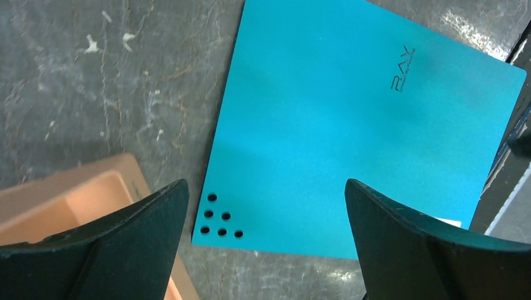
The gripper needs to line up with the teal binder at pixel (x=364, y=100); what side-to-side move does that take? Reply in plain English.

The arm's lateral step to align the jaws with the teal binder at pixel (x=364, y=100) is 8.8 cm right.

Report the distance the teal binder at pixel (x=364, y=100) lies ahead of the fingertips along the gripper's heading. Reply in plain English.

Along the tool axis, the teal binder at pixel (x=364, y=100) sits beyond the tool tip by 11.0 cm.

